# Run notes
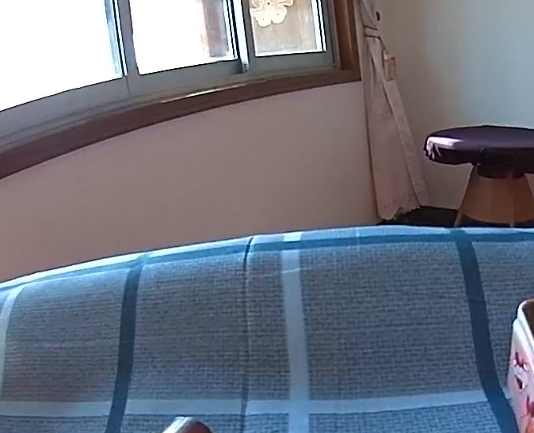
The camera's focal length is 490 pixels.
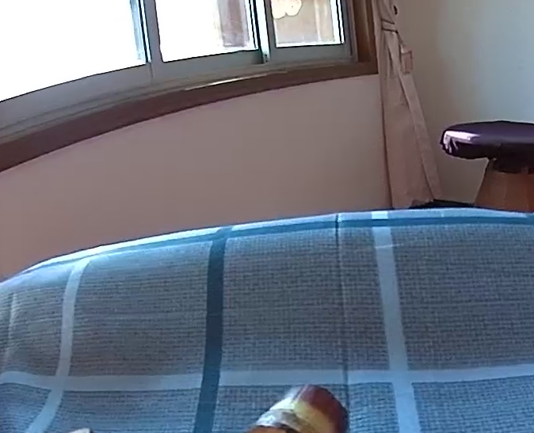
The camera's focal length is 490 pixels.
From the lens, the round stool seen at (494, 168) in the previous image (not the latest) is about 6 ft away.
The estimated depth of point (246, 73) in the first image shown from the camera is 6 ft.
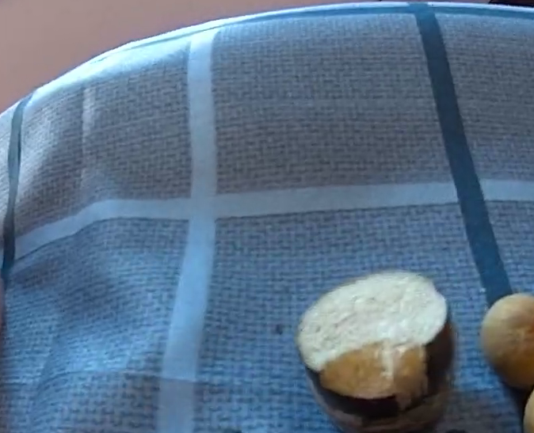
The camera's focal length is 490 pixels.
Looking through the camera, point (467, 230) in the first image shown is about 1 ft away.
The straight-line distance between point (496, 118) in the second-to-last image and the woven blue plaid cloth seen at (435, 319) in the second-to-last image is 8 ft.
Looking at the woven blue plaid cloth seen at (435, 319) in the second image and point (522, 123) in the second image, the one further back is point (522, 123) in the second image.
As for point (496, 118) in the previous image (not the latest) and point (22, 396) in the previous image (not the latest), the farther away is point (496, 118) in the previous image (not the latest).
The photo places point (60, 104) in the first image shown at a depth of 4 ft.
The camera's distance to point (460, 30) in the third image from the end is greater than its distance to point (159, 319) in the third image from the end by 6 ft.
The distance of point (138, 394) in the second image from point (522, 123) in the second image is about 8 ft.
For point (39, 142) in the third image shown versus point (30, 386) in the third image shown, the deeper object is point (39, 142) in the third image shown.
